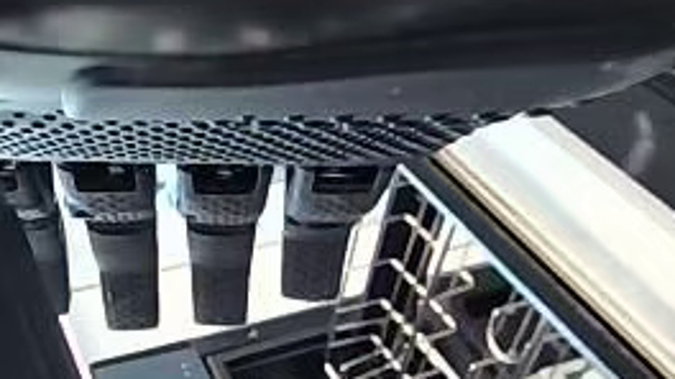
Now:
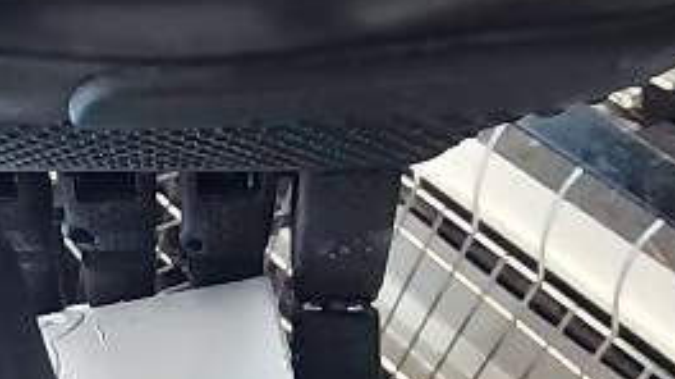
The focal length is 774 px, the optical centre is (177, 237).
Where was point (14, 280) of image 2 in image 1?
on the gripper
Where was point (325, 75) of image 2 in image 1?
on the gripper
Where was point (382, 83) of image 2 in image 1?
on the gripper
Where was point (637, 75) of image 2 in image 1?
on the gripper
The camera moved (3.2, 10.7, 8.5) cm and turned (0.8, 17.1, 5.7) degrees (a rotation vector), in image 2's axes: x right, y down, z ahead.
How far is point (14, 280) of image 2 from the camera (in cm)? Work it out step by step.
Same point in image 1: it moves with the camera, so can't triangulate
Depth ≈ 6.4 cm
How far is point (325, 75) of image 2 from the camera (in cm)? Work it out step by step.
Same point in image 1: it moves with the camera, so can't triangulate
Depth ≈ 6.1 cm
